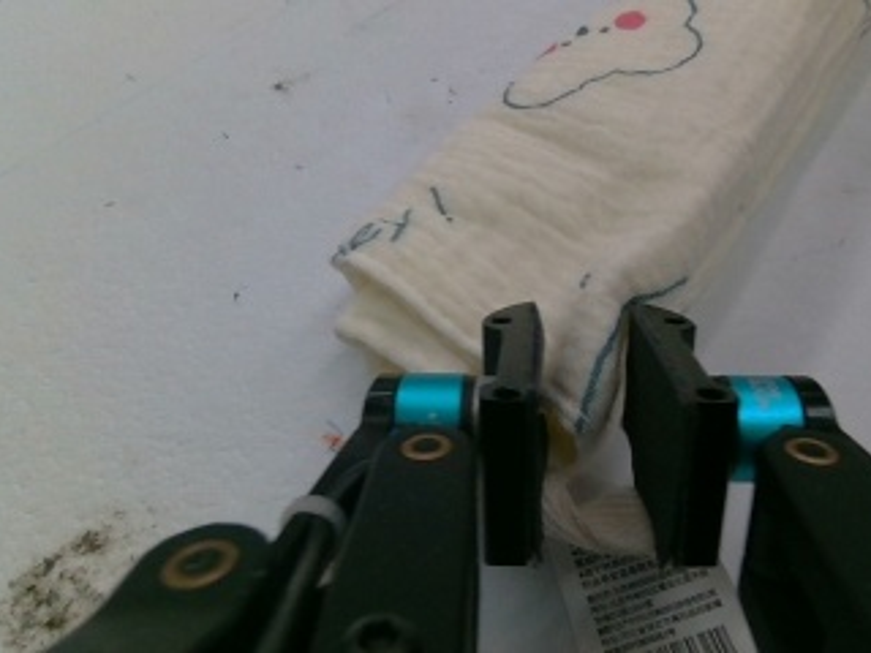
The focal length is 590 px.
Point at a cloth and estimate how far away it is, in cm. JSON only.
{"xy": [578, 202], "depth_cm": 12.0}
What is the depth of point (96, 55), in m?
0.217
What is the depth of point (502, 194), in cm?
12.1
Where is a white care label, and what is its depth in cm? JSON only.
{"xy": [646, 608], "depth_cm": 10.5}
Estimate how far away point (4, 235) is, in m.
0.166
